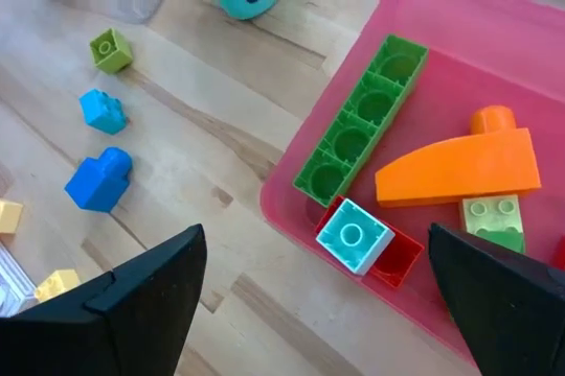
If you sort the orange block near (481, 163) and the light-blue block near (354, 236) by negative x ascending, which is at index 0, the orange block near (481, 163) or the light-blue block near (354, 236)?
The orange block.

If grasping right here misses the red block near (393, 264), was the gripper too far to the right or left in the camera view?
Left.

If a person looks straight into the lens, is the red block near (393, 264) on their left side relative to the orange block near (481, 163)?
No.

If this picture were rotated 90 degrees clockwise, which of the light-blue block near (354, 236) or the orange block near (481, 163) would be further left?
The light-blue block.

